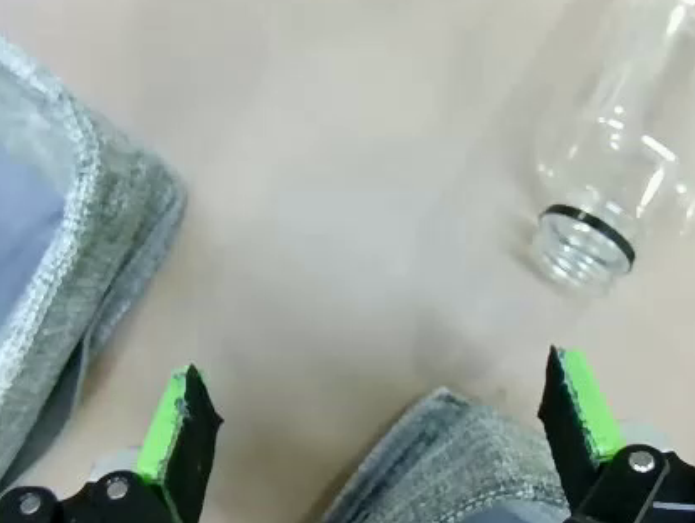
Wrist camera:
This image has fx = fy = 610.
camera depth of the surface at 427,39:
26.3 cm.
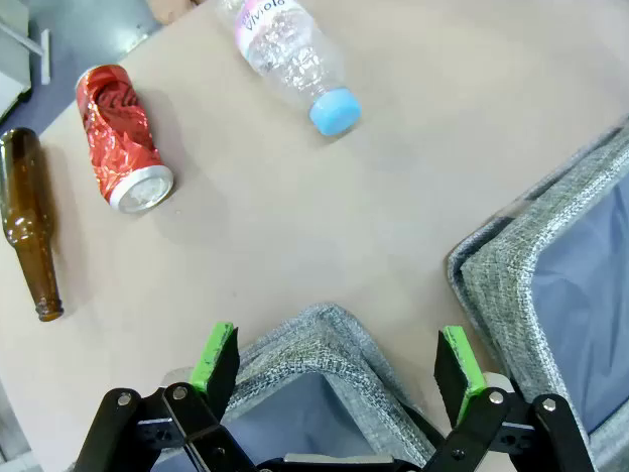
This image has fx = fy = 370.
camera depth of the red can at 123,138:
23.3 cm.
